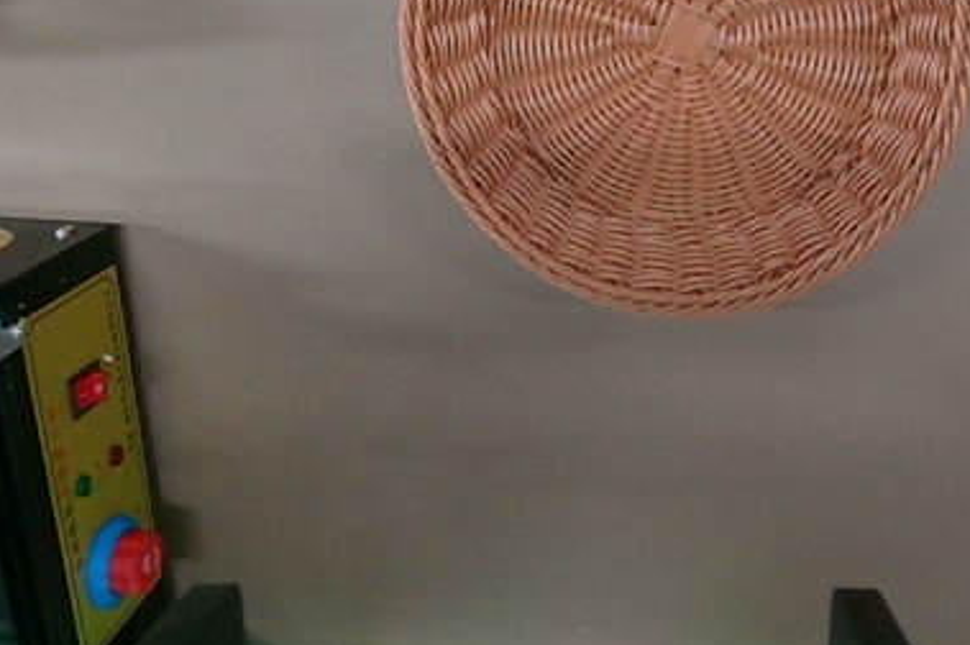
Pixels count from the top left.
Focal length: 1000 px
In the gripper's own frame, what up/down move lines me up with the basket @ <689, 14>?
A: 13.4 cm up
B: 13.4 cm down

A

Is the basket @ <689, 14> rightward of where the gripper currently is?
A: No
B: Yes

B

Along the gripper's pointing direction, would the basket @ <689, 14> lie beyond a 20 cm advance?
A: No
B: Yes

B

